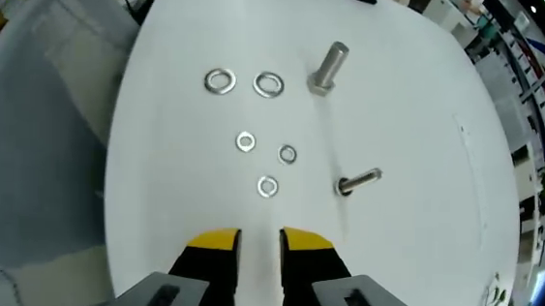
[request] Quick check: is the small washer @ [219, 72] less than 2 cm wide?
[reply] Nope.
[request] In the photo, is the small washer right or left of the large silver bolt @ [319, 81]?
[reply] Left.
